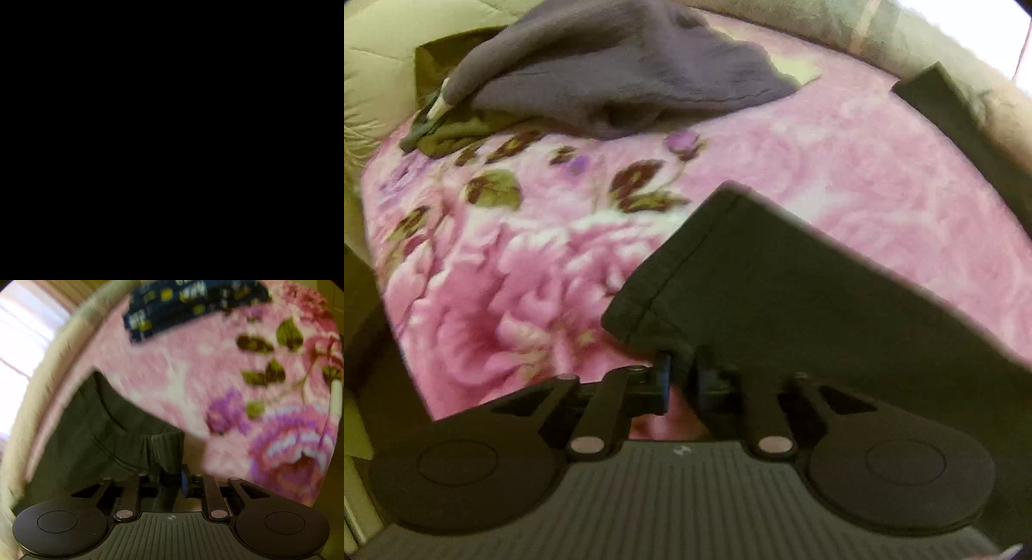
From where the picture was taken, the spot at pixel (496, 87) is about 0.253 metres away.
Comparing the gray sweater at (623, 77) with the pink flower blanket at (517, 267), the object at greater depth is the gray sweater.
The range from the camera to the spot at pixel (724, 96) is 0.276 metres.
